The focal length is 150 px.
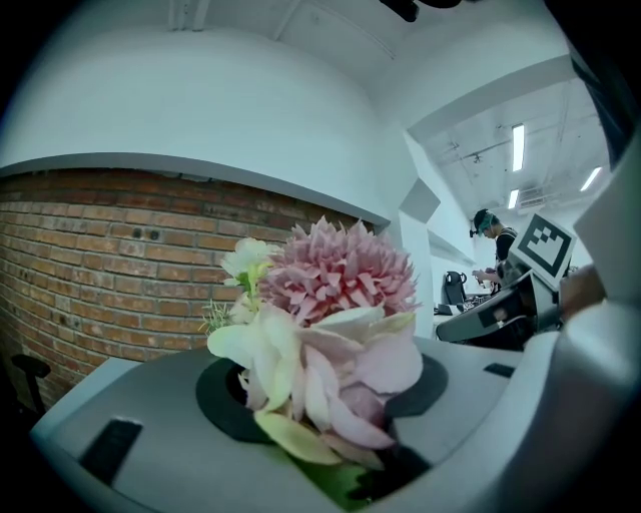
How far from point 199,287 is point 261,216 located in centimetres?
34.2

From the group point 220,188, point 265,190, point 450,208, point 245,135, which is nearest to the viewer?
point 245,135

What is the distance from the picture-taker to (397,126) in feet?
2.559

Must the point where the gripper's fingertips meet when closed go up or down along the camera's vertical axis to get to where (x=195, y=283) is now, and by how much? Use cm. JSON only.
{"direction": "down", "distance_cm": 3.9}

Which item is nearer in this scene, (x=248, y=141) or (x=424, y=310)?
(x=248, y=141)

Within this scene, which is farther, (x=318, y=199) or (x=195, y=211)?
(x=318, y=199)

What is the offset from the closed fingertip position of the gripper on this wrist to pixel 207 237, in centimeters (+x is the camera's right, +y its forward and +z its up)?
(-40.6, 33.9, 11.2)

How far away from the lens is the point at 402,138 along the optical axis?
75.5cm

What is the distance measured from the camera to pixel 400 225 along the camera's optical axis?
78.4 centimetres

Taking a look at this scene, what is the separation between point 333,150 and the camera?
0.649 metres

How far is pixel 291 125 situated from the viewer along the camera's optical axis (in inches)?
21.18

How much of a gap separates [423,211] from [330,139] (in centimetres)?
74.5

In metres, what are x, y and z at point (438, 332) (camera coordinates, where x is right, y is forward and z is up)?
(0.146, 0.153, -0.098)

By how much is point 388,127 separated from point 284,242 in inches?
42.73

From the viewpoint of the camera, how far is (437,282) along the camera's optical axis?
1.477 meters

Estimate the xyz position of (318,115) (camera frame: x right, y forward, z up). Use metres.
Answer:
(-0.021, 0.641, 0.746)

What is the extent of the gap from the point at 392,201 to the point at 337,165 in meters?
0.403

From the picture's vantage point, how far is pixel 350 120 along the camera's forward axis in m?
0.788

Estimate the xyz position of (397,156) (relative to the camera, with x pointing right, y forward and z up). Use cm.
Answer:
(46.0, 78.9, 61.1)

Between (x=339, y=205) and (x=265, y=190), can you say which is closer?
(x=265, y=190)

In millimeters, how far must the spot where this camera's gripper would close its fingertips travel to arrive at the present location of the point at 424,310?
980

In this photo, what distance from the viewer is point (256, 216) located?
1.823ft

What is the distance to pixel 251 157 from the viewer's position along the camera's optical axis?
433 millimetres

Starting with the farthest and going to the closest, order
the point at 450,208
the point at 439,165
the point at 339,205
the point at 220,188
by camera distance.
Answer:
the point at 439,165 → the point at 450,208 → the point at 339,205 → the point at 220,188

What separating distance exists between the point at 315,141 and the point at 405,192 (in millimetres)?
545

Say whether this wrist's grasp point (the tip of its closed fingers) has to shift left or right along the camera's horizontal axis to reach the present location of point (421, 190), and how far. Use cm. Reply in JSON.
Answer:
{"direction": "right", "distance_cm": 56.6}

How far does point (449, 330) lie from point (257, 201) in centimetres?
66.6
